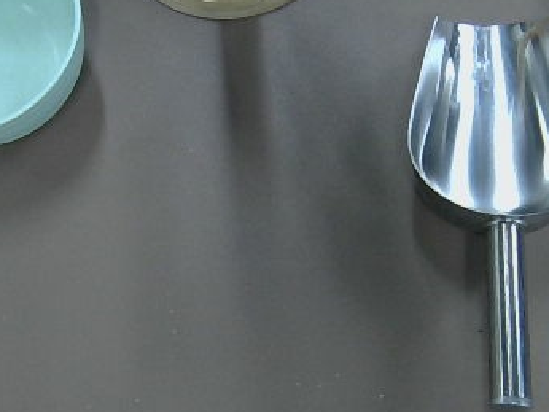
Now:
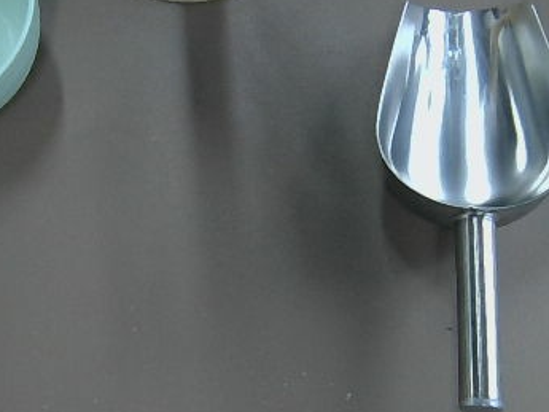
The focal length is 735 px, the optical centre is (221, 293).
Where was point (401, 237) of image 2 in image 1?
[432, 243]
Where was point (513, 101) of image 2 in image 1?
[540, 111]
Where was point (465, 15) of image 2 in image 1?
[493, 28]
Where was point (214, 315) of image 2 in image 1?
[250, 318]
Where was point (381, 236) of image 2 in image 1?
[412, 242]
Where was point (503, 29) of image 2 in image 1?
[530, 42]
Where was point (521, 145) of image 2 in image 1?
[548, 154]
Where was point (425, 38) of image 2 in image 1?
[455, 51]
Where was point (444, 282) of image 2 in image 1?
[475, 286]
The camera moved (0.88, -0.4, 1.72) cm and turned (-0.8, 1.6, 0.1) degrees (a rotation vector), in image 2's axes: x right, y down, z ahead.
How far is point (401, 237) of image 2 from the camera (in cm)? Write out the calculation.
In image 1: (432, 243)
Lens distortion: small
Without the rotation = (432, 243) rotated by (0.8, -1.6, -0.1) degrees = (410, 233)
Parallax in x = 410 - 401 = 9 px, too small to triangulate
Estimated depth: about 39.8 cm
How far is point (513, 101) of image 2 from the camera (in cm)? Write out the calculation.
In image 1: (540, 111)
Lens distortion: small
Without the rotation = (540, 111) rotated by (0.8, -1.6, -0.1) degrees = (517, 102)
Parallax in x = 517 - 513 = 4 px, too small to triangulate
Estimated depth: about 38.3 cm
